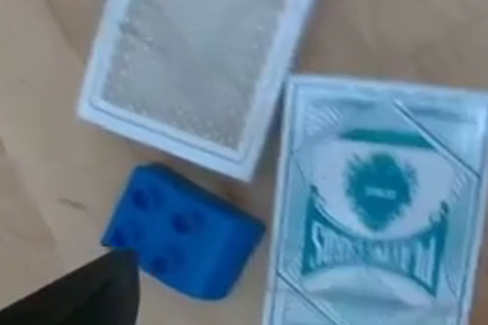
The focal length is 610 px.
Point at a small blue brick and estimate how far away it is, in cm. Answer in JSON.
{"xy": [193, 236], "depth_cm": 20.4}
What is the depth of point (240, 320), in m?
0.224
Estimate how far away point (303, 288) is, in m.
0.197
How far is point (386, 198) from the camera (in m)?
0.188
